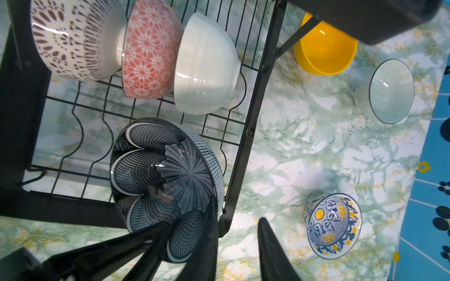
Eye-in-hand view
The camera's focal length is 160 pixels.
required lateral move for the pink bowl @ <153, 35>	left
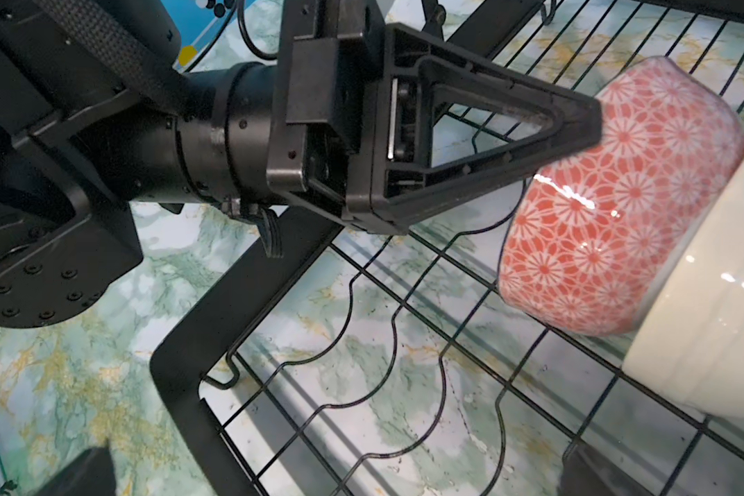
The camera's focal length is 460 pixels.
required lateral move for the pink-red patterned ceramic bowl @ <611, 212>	right
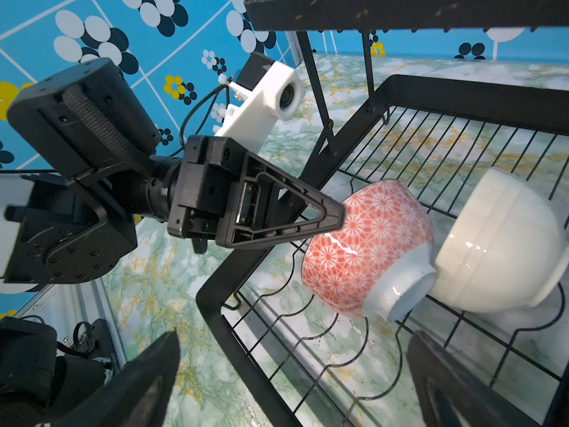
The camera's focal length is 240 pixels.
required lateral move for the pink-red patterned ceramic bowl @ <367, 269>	right
